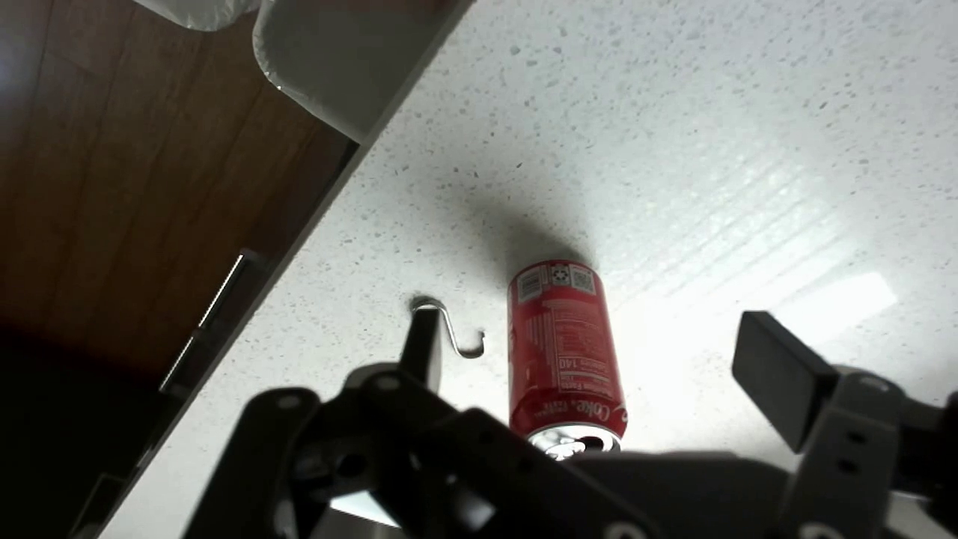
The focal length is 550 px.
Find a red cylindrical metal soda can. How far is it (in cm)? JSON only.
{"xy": [566, 401], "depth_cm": 27.9}
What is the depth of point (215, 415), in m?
0.504
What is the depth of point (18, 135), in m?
1.377
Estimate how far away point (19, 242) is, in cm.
161.8
